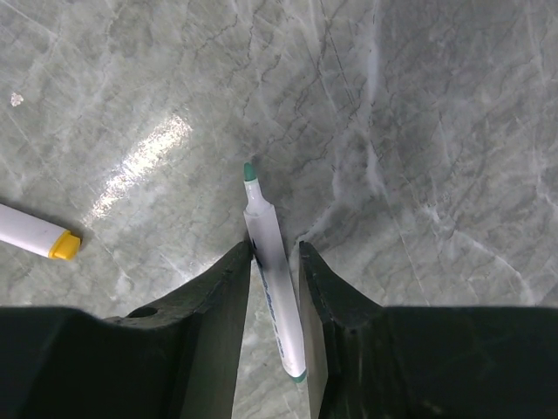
Give me the range from the camera to the spot at <118, 115>. Tell me briefly. The spot at <118, 115> sits 12.8 cm from the camera.
Find the distance between the spot at <531, 367> and the camera. Use a full sentence. From the viewpoint of this photo, the spot at <531, 367> is 3.1 cm away.
Which is farther from the spot the photo was taken from, the spot at <25, 285> or the spot at <235, 393>? Use a full sentence. Between the spot at <25, 285> and the spot at <235, 393>, the greater distance from the camera belongs to the spot at <235, 393>.
How far does the spot at <248, 280> lie from the point of view of this shot? Use a full sentence. From the lens, the spot at <248, 280> is about 14.3 cm away.
